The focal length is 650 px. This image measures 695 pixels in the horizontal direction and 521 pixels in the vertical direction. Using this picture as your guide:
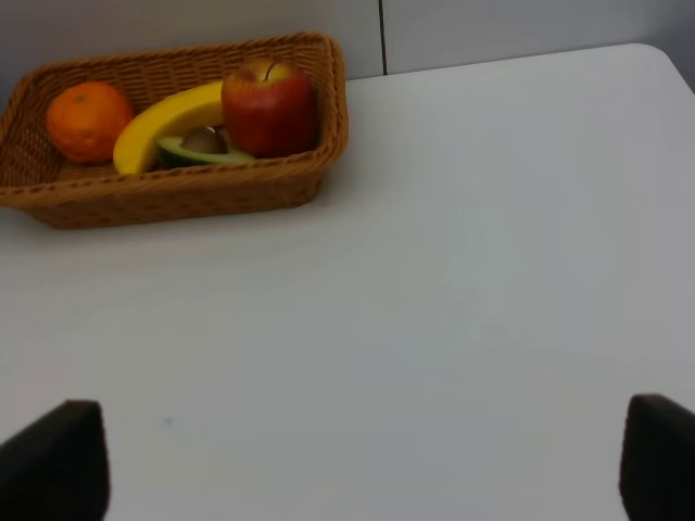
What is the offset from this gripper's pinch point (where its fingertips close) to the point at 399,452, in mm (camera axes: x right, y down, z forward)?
(27, 82, 274)

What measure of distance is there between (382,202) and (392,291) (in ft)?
0.32

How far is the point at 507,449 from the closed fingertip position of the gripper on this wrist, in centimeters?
29.4

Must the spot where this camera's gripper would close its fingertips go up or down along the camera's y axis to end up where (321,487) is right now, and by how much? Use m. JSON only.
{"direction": "down", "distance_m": 0.100}

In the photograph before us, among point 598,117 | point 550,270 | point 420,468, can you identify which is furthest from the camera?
point 598,117

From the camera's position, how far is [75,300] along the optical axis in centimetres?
50.3

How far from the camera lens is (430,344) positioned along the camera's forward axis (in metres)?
0.44

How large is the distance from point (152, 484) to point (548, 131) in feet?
1.40

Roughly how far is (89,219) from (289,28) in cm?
25.6

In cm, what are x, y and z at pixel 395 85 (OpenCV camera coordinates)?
(4.9, -17.9, 65.3)

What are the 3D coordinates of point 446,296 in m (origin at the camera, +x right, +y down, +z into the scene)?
(0.072, 0.023, 0.468)

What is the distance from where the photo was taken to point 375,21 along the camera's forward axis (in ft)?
2.04

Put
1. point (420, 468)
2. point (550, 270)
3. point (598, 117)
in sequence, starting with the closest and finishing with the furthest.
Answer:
point (420, 468)
point (550, 270)
point (598, 117)

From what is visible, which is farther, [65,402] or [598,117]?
[598,117]

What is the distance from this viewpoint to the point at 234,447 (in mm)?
407

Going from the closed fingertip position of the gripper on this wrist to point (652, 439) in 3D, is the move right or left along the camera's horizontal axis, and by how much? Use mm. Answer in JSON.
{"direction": "right", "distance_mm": 47}

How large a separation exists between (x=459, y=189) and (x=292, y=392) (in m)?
0.23

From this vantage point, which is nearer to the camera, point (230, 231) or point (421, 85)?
point (230, 231)

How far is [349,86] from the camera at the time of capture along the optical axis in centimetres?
66.0

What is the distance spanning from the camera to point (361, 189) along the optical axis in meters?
0.56

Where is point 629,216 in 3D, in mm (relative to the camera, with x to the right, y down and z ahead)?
(215, -37, 502)

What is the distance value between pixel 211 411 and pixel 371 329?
0.12 metres

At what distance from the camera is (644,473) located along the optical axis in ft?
0.37

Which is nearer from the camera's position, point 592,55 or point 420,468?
point 420,468

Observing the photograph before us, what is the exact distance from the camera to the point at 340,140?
0.49 meters

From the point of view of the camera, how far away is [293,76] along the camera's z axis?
1.719 ft

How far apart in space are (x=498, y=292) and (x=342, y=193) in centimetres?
16.3
